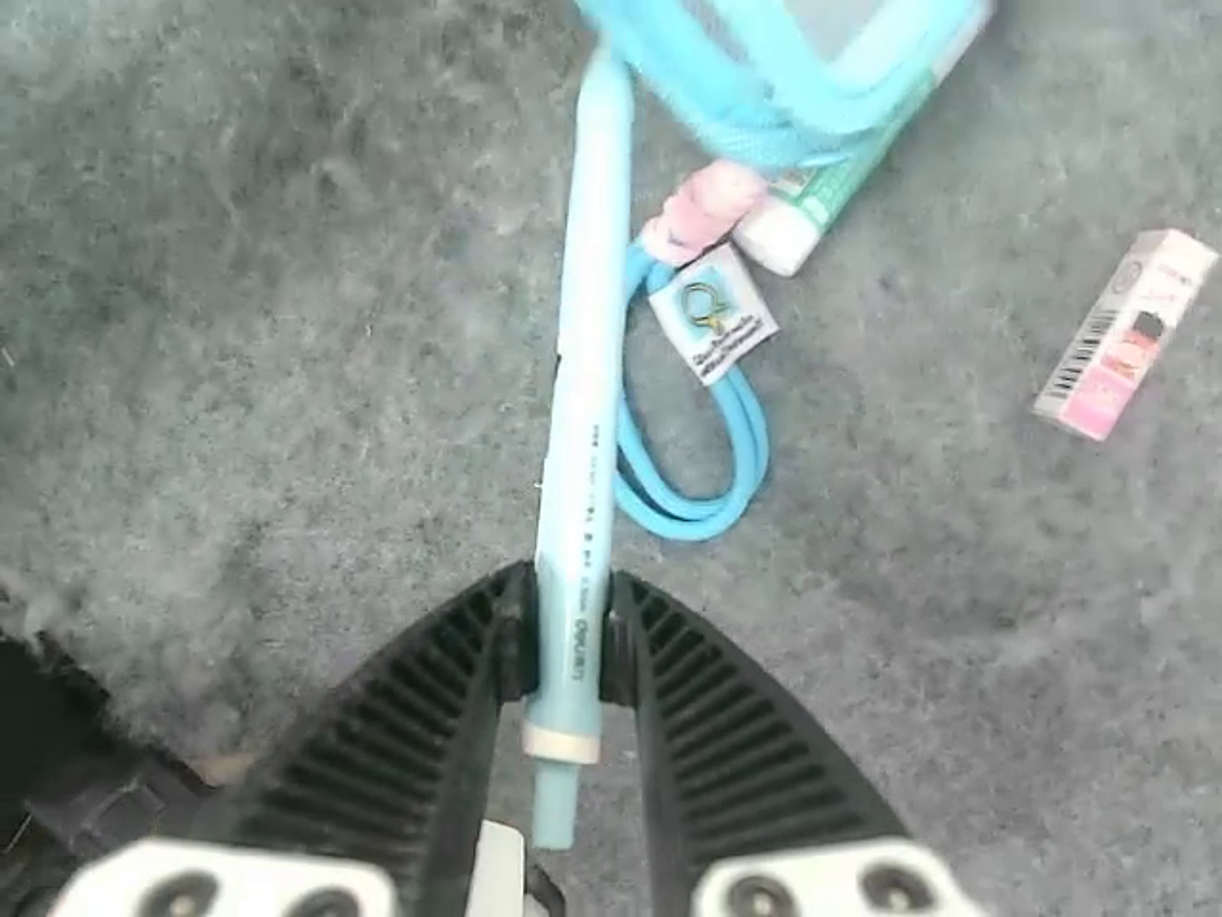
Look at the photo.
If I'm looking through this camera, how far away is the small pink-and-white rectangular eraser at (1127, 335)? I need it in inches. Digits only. 9.3
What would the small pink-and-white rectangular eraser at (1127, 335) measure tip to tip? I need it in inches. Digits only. 2.3
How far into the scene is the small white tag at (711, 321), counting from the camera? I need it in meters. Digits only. 0.231
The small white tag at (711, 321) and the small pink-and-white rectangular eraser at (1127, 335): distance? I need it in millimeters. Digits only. 115
